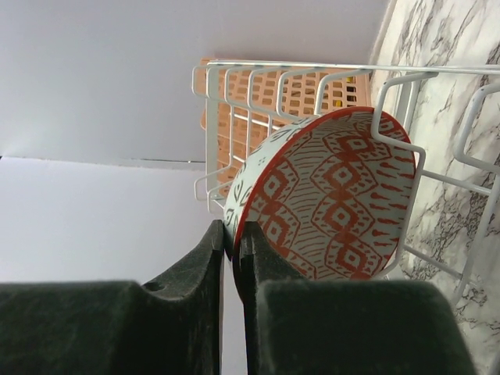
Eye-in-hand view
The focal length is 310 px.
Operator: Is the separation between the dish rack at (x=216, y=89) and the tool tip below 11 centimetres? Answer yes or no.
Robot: No
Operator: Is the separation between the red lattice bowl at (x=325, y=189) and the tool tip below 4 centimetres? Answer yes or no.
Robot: No
